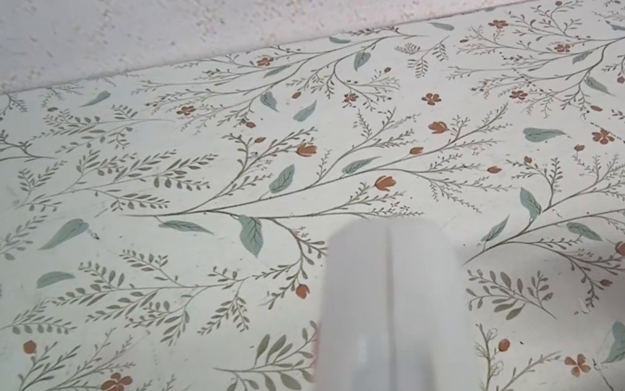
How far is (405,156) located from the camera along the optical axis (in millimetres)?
369

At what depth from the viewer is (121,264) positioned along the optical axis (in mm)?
341

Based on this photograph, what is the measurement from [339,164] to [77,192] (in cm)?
19.3

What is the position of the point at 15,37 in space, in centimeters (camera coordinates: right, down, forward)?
(-27.1, -13.4, 55.3)

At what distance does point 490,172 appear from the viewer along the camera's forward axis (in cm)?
34.0

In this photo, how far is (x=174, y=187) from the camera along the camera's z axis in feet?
1.278

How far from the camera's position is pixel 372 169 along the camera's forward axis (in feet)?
1.203

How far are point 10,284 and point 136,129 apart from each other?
0.507ft

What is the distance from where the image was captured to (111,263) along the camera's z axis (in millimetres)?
344

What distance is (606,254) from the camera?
0.267 meters

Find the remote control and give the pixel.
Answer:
(394, 358)

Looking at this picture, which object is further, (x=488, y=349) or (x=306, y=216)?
(x=306, y=216)

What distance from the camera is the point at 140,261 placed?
0.340 meters

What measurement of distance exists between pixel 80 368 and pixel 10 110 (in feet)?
0.995

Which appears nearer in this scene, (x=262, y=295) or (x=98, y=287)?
(x=262, y=295)

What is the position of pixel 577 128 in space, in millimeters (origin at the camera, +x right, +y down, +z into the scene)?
(208, -50, 357)

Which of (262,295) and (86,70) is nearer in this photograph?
(262,295)

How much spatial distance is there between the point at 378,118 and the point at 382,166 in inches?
2.37
